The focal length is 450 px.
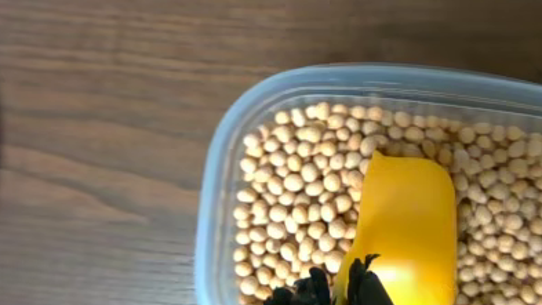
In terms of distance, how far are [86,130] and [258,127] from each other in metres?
0.128

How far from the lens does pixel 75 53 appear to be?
0.263 meters

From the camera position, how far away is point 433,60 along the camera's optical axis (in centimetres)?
22.3

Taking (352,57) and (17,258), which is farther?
(17,258)

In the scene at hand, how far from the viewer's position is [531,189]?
16.9 centimetres

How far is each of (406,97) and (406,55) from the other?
0.233ft

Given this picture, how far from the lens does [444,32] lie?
0.731 ft

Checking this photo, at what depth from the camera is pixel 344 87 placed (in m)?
0.167

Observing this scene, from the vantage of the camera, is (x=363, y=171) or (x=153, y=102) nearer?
(x=363, y=171)

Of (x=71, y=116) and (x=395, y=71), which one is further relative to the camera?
(x=71, y=116)

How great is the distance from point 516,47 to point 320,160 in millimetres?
127

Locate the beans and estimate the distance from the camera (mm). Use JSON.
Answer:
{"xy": [523, 238], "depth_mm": 169}

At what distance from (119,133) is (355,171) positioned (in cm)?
14.1

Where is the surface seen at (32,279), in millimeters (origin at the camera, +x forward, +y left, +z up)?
(260, 129, -69)

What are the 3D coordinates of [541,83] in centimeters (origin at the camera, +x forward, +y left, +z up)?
(21.1, -13.7, 3.5)

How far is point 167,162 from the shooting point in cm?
24.8

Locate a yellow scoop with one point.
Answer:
(410, 238)

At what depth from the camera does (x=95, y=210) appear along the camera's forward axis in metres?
0.255

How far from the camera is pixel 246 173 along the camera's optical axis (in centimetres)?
17.6
